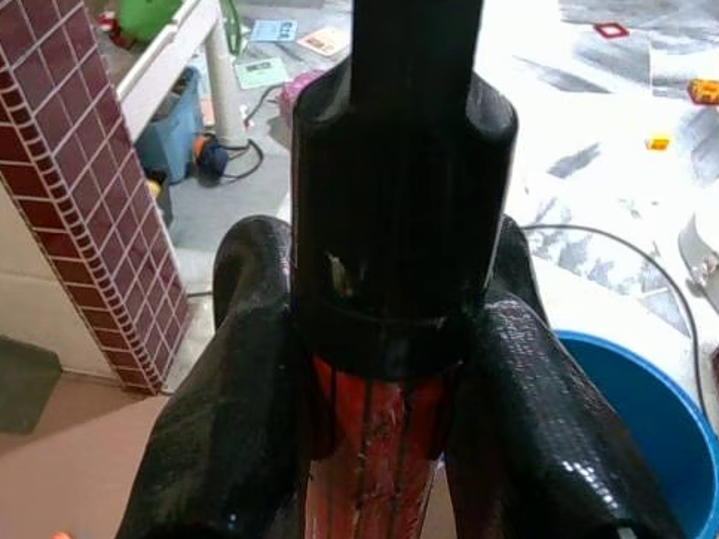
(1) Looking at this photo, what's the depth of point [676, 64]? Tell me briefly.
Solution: By my estimate, point [676, 64] is 1.421 m from the camera.
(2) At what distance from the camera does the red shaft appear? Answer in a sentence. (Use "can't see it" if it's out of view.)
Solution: In camera coordinates, the red shaft has a depth of 0.091 m.
